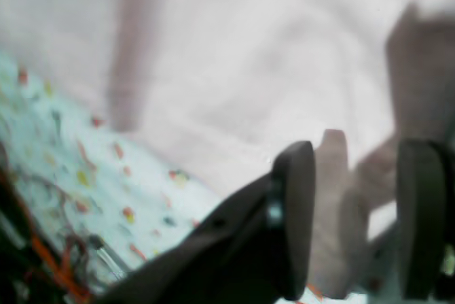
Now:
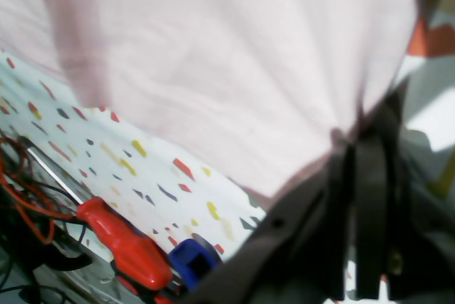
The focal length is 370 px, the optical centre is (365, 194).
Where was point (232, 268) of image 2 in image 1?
on the gripper
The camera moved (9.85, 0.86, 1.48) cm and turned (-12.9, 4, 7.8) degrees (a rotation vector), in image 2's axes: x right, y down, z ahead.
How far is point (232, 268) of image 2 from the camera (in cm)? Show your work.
Same point in image 1: it moves with the camera, so can't triangulate
Depth by eye ≈ 7.0 cm
